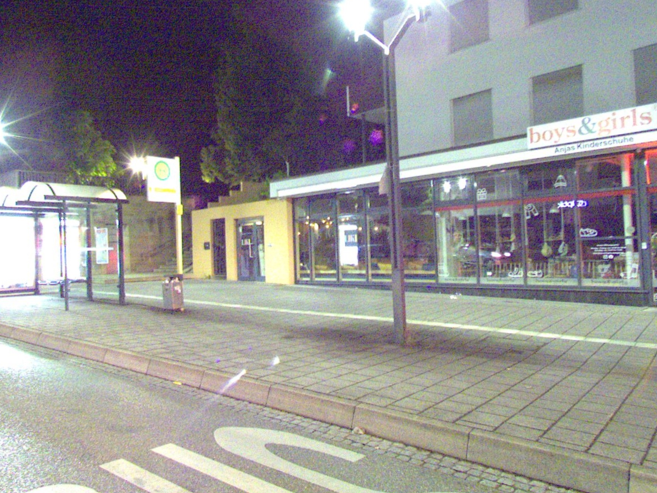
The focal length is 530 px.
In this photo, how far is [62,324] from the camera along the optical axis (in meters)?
9.00

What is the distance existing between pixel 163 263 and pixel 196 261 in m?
4.50

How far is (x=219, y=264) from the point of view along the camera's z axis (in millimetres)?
20744

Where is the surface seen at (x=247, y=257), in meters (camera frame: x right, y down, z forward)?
(-3.00, 0.39, 19.21)

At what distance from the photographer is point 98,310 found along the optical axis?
1124 centimetres

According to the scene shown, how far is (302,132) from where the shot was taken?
26.0 meters

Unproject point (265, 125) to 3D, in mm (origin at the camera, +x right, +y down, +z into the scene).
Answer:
(-3794, -7092, 31274)

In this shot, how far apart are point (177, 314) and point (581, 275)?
27.8 feet

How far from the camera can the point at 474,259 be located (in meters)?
13.6

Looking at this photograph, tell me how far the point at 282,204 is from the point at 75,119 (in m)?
20.8

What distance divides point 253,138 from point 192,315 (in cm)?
2160

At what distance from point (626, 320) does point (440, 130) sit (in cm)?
960

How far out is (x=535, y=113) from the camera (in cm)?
1536

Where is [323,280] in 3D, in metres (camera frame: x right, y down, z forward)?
(-0.18, 1.00, 16.31)

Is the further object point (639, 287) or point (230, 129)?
point (230, 129)

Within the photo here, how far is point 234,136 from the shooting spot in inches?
1180

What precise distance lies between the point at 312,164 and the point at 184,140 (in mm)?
42494

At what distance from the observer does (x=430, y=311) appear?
10.6 m

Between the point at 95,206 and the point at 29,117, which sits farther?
the point at 29,117

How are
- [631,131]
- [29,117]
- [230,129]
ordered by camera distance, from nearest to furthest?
[631,131]
[230,129]
[29,117]

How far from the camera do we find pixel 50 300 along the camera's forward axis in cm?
1339

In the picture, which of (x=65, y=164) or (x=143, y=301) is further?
(x=65, y=164)

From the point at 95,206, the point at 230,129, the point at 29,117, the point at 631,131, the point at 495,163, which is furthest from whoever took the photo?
the point at 29,117
